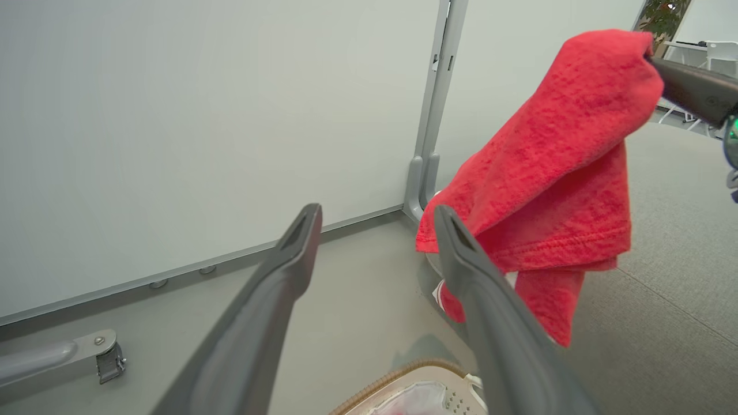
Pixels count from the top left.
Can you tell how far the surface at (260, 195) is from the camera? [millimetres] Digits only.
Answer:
585
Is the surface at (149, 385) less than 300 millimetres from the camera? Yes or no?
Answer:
No.
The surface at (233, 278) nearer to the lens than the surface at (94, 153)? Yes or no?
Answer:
No.
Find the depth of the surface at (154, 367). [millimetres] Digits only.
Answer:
471
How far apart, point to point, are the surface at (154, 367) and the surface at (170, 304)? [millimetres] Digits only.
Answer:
133
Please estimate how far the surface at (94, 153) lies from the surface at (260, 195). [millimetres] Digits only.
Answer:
266
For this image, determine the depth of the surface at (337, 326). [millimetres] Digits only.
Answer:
573
